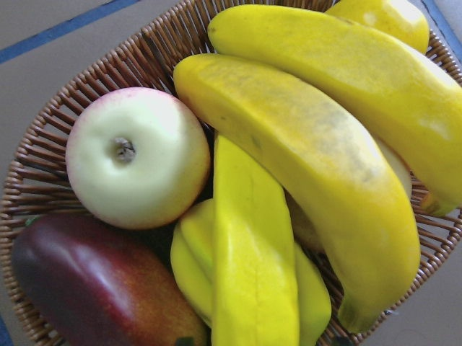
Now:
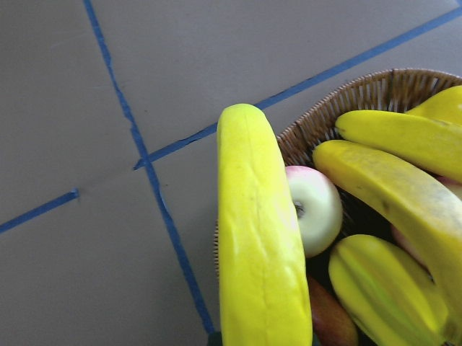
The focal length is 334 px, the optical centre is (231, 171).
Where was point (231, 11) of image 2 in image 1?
out of view
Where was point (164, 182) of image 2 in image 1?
out of view
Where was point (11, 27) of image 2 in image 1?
out of view
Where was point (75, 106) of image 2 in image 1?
out of view
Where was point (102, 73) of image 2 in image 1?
out of view
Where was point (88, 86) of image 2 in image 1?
out of view
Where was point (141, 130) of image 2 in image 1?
out of view
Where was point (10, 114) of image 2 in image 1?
out of view
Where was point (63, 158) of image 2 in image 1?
out of view
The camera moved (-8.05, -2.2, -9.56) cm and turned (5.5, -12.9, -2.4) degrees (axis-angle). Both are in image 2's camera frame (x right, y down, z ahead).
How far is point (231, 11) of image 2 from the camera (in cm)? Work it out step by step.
Match in image 1: out of view, so can't triangulate
Depth ~ 41.5 cm
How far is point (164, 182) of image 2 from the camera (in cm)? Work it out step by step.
Match in image 1: out of view, so can't triangulate
Depth ~ 37.7 cm
